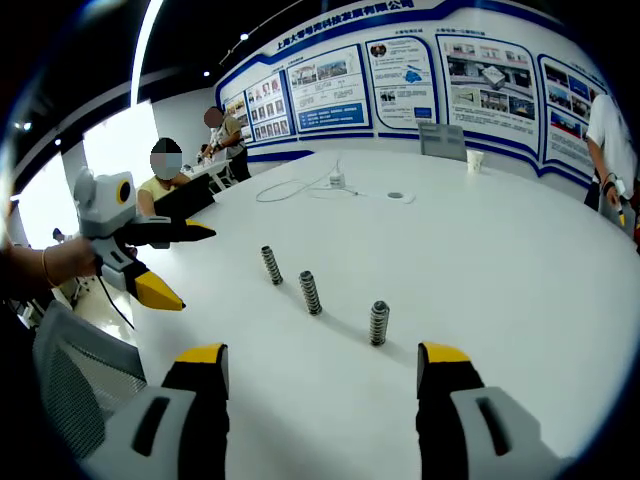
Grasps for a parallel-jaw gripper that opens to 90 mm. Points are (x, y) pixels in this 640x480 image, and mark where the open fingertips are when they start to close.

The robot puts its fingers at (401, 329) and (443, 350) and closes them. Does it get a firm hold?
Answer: No

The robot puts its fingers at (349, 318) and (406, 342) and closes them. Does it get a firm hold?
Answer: Yes

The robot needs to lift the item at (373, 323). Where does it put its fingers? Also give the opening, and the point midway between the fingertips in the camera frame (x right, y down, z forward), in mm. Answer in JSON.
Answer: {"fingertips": [[359, 316], [400, 336]], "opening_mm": 44, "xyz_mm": [50, 72, 176]}

